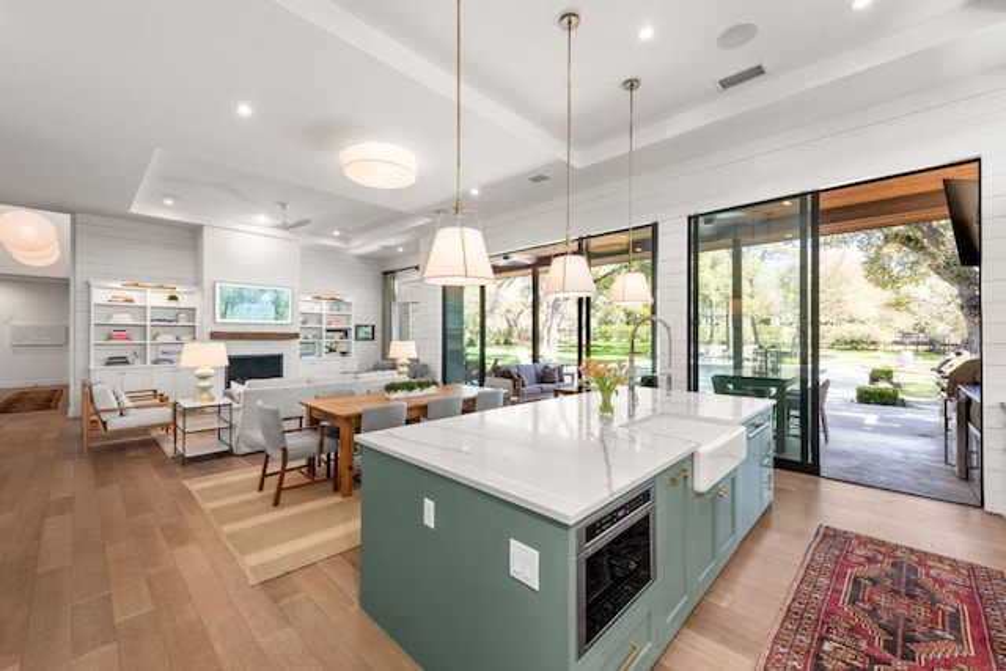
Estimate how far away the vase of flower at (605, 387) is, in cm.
248.8
